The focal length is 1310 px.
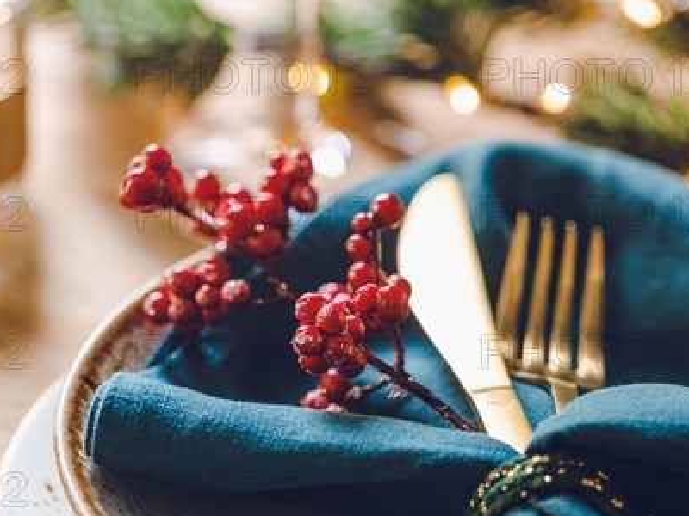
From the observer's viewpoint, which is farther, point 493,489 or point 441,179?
point 441,179

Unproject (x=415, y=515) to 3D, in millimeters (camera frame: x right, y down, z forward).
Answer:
(21, 76, 385)

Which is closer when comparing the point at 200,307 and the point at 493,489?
the point at 493,489

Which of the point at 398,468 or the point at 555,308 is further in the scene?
the point at 555,308

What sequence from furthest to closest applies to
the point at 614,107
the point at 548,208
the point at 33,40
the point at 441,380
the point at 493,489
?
1. the point at 33,40
2. the point at 614,107
3. the point at 548,208
4. the point at 441,380
5. the point at 493,489

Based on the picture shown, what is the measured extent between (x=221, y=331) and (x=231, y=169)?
0.26m

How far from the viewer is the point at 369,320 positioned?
1.30 feet

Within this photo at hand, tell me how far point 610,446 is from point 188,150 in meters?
0.40

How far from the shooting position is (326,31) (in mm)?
766

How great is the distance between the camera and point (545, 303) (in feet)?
1.58

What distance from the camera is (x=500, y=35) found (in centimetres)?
81

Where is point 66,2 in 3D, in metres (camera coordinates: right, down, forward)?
(-0.16, -0.15, 0.77)

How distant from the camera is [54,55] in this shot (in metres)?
0.79

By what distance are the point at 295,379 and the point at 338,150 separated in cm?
29

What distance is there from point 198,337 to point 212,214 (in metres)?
0.05

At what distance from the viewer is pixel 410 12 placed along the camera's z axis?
2.45 ft

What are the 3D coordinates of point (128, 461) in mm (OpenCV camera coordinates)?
(-63, 59, 378)

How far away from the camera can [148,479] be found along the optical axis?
1.26 feet

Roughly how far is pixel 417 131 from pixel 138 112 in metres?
0.16

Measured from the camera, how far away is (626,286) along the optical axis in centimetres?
49

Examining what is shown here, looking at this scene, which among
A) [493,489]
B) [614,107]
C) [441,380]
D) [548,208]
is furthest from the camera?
[614,107]

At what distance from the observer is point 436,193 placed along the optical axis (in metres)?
0.49

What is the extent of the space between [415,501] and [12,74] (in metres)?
0.34
